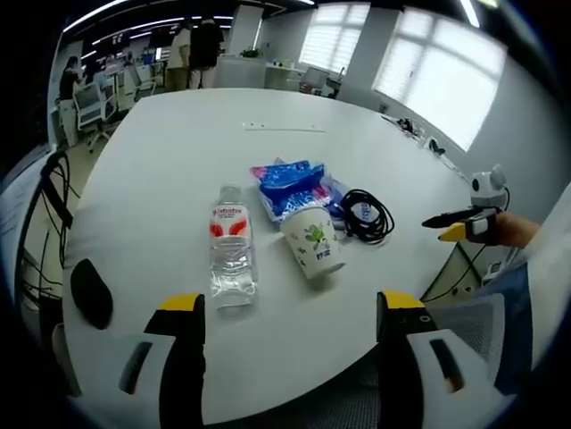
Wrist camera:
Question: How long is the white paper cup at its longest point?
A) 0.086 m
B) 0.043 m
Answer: A)

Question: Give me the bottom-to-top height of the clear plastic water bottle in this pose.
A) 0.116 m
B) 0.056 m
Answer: B)

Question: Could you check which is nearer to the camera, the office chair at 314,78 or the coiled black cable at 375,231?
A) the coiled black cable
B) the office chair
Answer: A)

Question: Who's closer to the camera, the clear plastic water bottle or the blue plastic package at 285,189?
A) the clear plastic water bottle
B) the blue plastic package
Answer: A)

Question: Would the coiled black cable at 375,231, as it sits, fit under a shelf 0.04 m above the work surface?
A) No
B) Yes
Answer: B)

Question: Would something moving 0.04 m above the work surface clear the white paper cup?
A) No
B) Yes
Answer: A)

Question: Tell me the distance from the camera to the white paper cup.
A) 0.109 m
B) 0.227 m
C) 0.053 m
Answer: B)

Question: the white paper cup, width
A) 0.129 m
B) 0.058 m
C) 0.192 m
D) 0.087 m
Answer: B)

